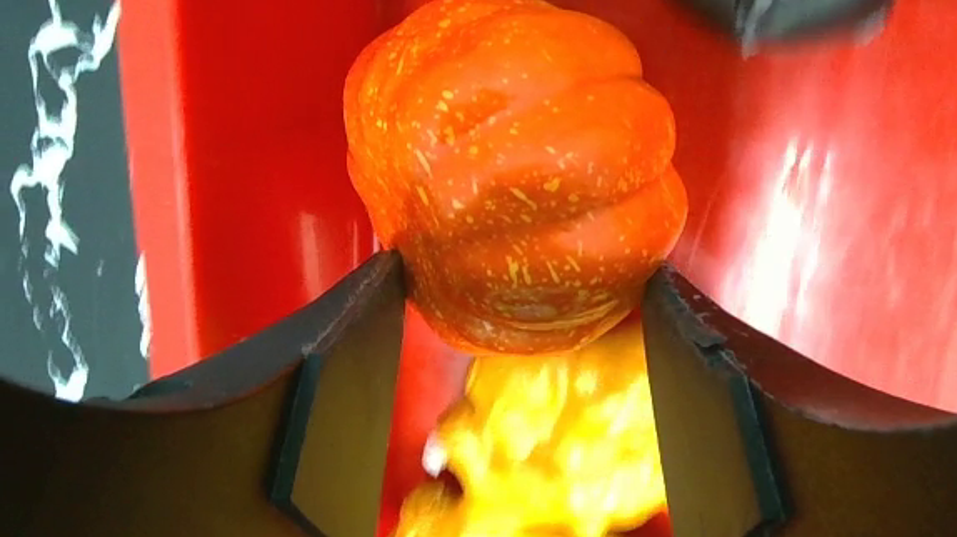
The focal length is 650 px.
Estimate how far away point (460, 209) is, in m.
0.12
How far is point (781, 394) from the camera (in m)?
0.07
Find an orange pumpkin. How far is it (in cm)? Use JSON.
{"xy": [512, 137], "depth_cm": 11.7}
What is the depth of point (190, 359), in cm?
14.0
